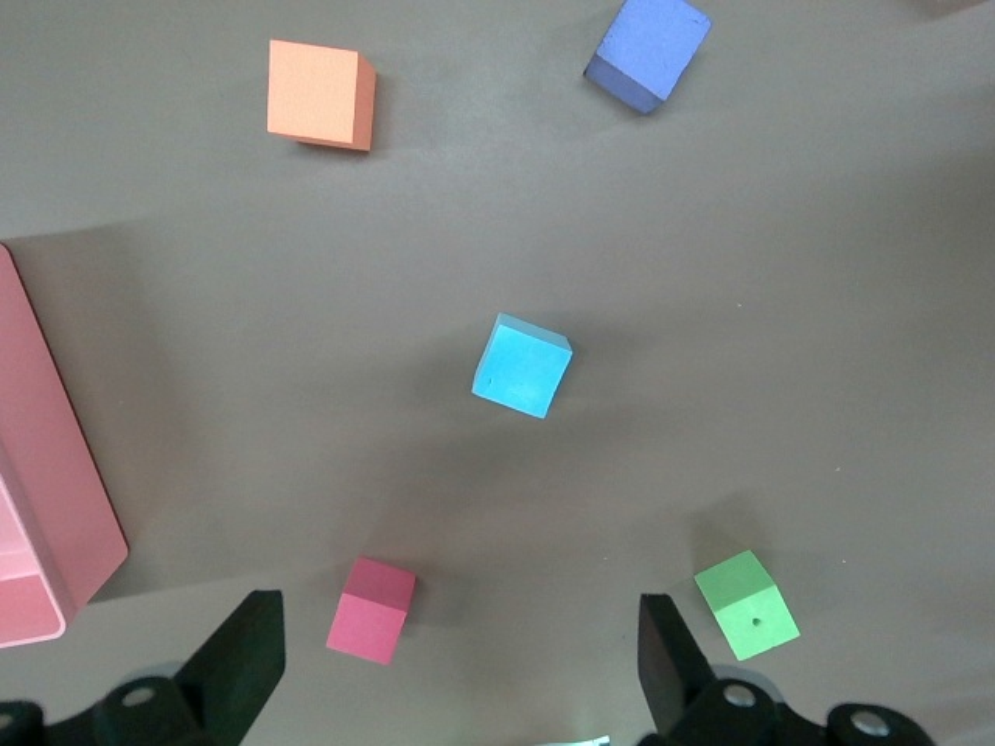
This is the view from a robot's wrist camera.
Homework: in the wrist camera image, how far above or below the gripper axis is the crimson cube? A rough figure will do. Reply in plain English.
Looking through the wrist camera, the vertical separation between the gripper's forward line and the crimson cube is 17 centimetres down.
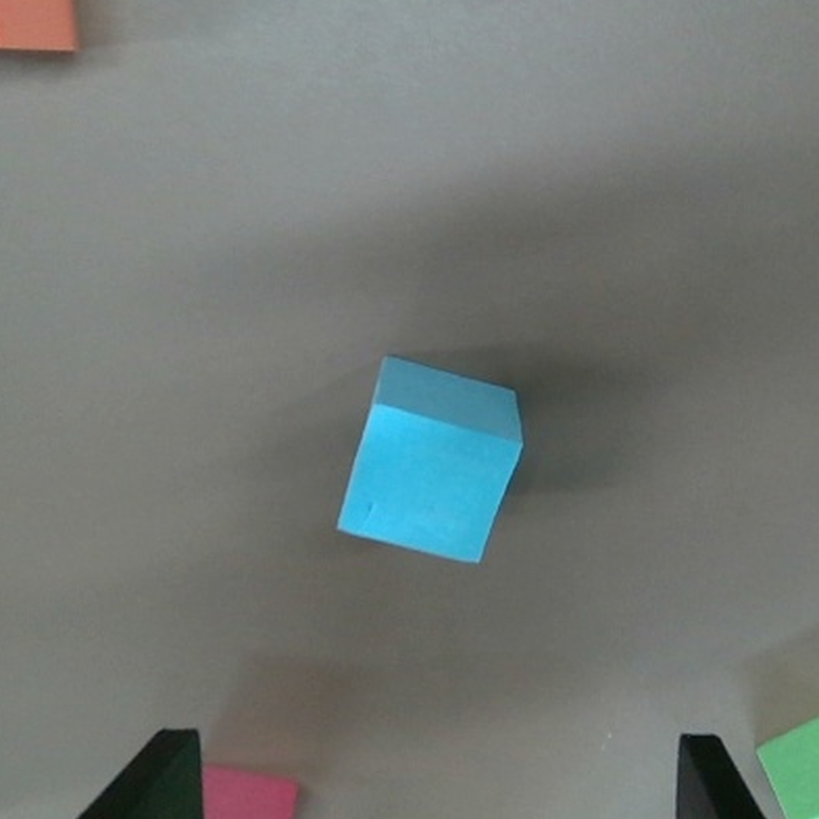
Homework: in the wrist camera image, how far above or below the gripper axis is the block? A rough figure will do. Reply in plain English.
Looking through the wrist camera, the vertical separation between the gripper's forward line and the block is 4 centimetres up.
